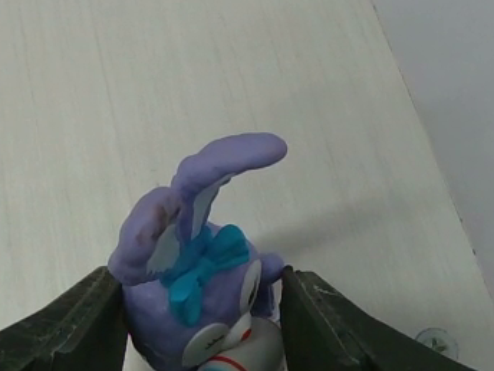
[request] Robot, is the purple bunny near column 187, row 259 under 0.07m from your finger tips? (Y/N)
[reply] Y
